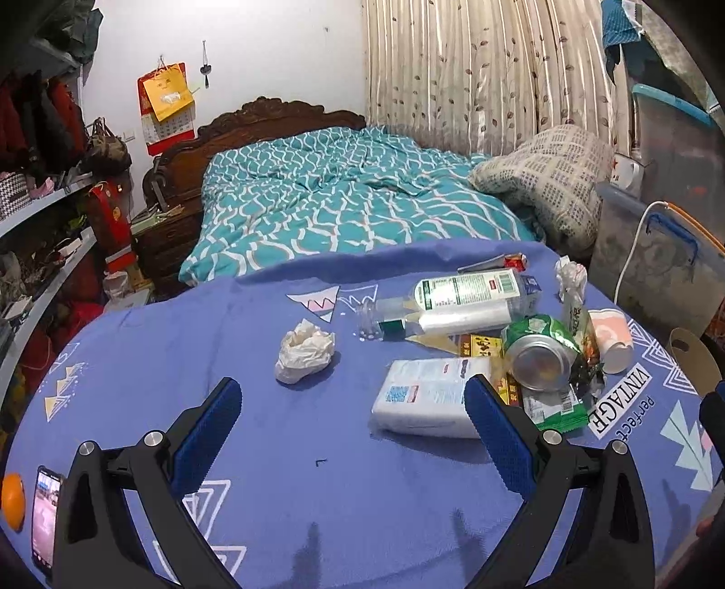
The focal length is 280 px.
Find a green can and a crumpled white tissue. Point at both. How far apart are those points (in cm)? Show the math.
Green can: pixel (542, 347), depth ≈ 19.3 cm
Crumpled white tissue: pixel (305, 350), depth ≈ 27.3 cm
Offset across the image ≈ 20.6 cm
Depth offset = 27.3 - 19.3 = 8.0 cm
Distance = sqrt(offset across the image^2 + depth offset^2) = sqrt(20.6^2 + 8.0^2) = 22.1 cm
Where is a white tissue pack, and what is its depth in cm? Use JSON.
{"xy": [428, 397], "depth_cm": 20.0}
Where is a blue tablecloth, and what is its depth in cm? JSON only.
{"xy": [317, 476], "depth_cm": 19.4}
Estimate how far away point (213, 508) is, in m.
0.161
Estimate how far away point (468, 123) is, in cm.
125.6
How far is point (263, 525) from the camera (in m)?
0.156
